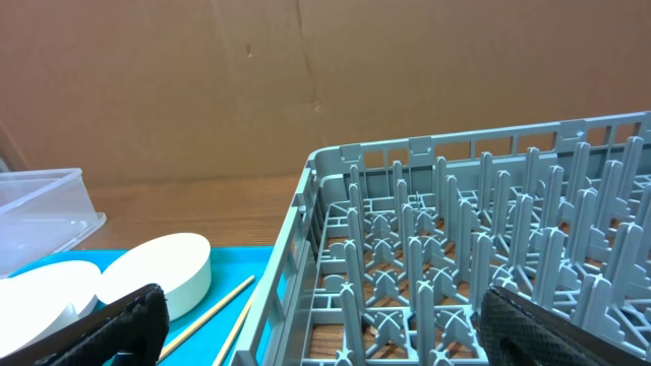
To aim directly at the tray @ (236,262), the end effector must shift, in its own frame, down.
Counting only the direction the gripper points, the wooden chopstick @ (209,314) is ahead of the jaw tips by 0.18 m.
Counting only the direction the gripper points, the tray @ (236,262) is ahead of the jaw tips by 0.27 m.
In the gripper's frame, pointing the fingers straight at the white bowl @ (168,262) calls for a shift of 0.18 m left and 0.17 m down.
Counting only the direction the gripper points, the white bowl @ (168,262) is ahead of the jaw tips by 0.24 m.
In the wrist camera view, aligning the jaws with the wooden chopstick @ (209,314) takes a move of 0.12 m left and 0.20 m down.
